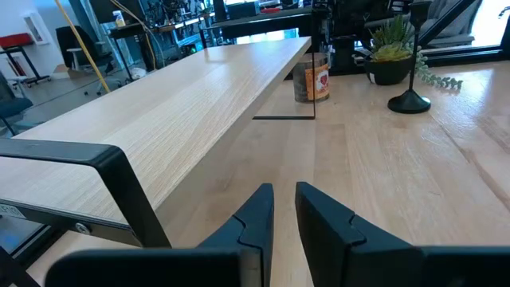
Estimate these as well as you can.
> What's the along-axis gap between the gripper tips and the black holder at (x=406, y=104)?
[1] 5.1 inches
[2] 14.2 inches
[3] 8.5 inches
[2]
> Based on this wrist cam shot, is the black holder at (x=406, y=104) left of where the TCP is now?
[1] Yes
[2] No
[2]
